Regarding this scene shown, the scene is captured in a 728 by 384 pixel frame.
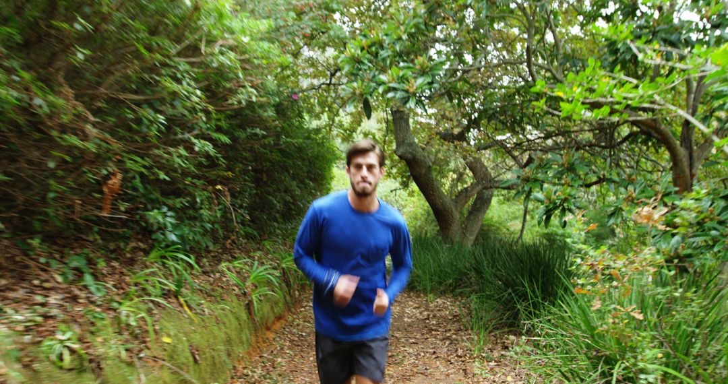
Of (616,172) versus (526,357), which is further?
(616,172)

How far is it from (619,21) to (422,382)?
4449mm

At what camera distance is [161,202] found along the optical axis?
4.81 m

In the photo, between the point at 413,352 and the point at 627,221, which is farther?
the point at 413,352

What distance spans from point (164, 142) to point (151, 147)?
0.76ft

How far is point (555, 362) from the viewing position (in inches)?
152

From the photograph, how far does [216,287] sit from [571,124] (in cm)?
543

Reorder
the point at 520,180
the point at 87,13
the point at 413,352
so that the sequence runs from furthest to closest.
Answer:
the point at 413,352 > the point at 520,180 > the point at 87,13

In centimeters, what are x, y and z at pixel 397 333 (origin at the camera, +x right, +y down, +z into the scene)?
(47, 201, 675)

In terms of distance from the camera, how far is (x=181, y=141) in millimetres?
4695

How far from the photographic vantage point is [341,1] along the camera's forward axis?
26.8 feet

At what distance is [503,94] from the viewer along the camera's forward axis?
6746 millimetres

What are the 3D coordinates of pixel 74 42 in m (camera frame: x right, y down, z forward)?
(-1.98, -1.03, 3.25)

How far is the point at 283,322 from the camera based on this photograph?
6.32 metres

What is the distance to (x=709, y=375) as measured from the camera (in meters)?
2.81

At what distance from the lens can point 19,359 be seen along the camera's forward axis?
101 inches

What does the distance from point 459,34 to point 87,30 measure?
173 inches

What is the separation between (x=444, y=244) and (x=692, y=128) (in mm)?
5608

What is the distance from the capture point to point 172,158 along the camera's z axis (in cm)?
418

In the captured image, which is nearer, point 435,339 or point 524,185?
point 524,185

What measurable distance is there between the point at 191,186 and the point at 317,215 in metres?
2.87

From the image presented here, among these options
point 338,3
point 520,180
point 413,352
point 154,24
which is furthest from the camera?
point 338,3

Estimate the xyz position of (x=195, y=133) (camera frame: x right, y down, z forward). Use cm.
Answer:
(-156, -55, 439)
